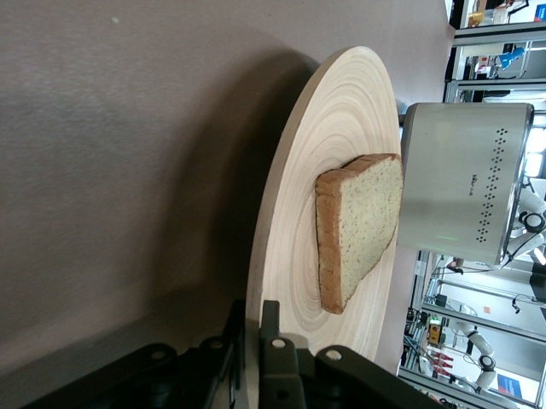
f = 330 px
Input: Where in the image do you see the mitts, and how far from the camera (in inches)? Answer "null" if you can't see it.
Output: null
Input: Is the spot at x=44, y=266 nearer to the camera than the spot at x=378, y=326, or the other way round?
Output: The spot at x=44, y=266
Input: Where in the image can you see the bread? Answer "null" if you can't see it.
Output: x=358, y=226
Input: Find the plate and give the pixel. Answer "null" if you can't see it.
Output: x=299, y=214
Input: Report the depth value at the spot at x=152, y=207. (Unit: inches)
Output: 5.2 inches
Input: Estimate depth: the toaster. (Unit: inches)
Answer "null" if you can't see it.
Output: 18.5 inches
